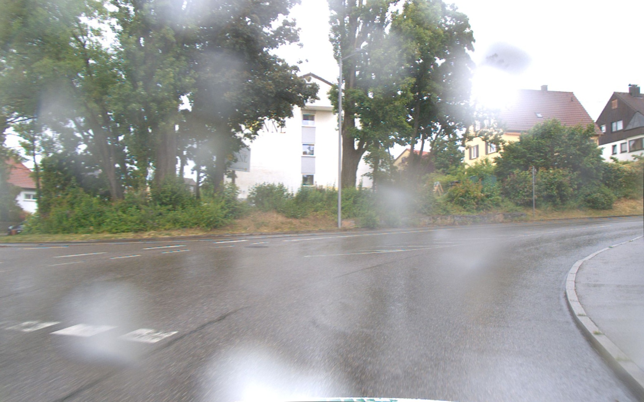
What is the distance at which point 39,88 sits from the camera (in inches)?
919

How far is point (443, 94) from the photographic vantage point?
37461 mm

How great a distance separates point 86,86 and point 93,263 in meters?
11.7

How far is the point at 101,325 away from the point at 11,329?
915 mm

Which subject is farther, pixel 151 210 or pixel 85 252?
pixel 151 210

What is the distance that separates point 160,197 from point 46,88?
6132mm

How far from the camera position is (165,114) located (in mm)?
21823

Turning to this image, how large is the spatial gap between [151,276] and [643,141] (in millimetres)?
62491

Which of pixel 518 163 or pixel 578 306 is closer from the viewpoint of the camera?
pixel 578 306

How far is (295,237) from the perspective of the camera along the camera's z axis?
70.5ft

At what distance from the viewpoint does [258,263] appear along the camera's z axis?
12.6m

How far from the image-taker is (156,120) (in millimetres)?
22239

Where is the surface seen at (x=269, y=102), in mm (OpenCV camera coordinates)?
(-2631, -4190, 24824)

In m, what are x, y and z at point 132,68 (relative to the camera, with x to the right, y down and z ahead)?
(-7.55, -4.76, 20.96)

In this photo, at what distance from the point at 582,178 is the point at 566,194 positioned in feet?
7.54

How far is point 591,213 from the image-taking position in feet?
113

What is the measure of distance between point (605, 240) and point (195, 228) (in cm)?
1531

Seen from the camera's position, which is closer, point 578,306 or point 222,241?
point 578,306

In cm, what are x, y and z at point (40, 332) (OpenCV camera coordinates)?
(-309, 138, 583)

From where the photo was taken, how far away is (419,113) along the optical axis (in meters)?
37.6

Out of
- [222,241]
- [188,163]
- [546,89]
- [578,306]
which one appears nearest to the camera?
[578,306]

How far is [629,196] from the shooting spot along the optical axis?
1471 inches

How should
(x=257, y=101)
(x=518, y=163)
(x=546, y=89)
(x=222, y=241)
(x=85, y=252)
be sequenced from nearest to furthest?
1. (x=85, y=252)
2. (x=222, y=241)
3. (x=257, y=101)
4. (x=518, y=163)
5. (x=546, y=89)
